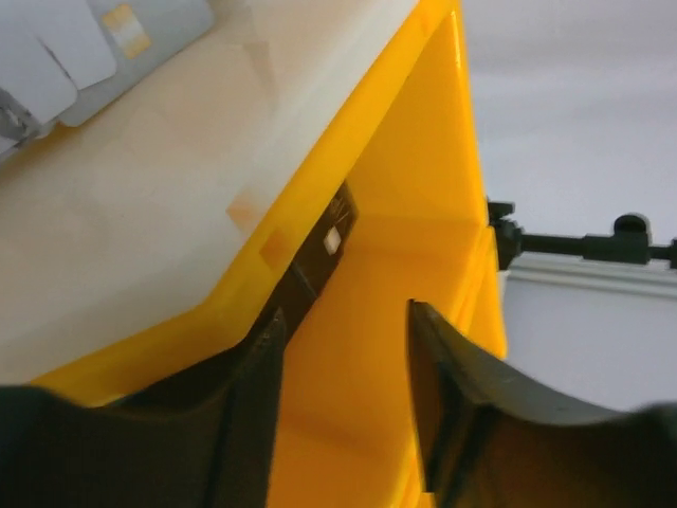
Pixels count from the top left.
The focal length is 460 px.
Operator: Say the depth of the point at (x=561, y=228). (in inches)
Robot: Approx. 22.0 inches
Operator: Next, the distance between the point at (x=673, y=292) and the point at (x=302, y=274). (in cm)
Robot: Approx. 64.3 centimetres
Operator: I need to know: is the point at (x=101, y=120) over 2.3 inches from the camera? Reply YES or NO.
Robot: YES
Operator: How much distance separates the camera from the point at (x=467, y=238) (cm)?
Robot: Approx. 21.0 centimetres
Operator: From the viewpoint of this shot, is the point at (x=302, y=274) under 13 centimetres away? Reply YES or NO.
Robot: NO
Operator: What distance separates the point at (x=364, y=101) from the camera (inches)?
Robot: Approx. 4.1 inches
